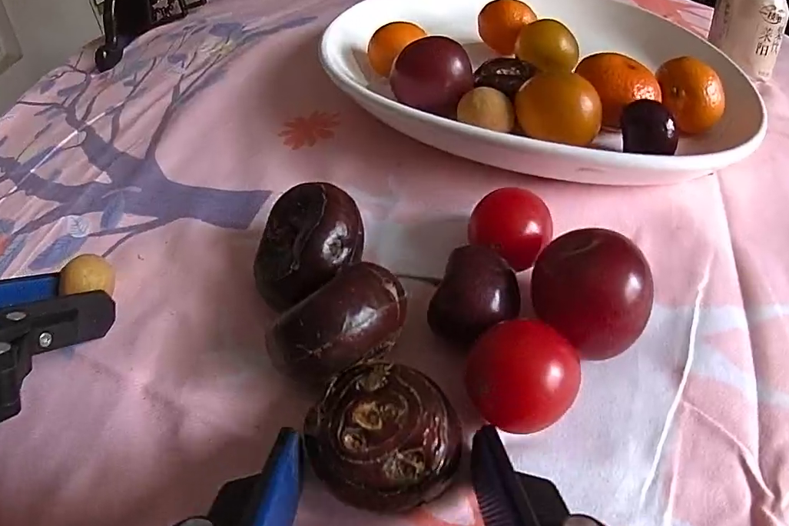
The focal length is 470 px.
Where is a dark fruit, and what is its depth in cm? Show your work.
Pixel: (381, 437)
Edges: (345, 371), (419, 504)
Size in the image = √((419 - 345)² + (504 - 371)²) = 152 px
Actual size ≈ 3.9 cm
Distance from the camera = focal length × actual size / size in the image = 470 × 3.9 / 152 = 12.1 cm
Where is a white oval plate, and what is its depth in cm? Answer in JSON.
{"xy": [441, 7], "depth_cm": 28.8}
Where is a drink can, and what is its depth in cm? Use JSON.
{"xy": [740, 34], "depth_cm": 24.7}
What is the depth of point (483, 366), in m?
0.118
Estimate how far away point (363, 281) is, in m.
0.124
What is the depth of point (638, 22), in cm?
26.4
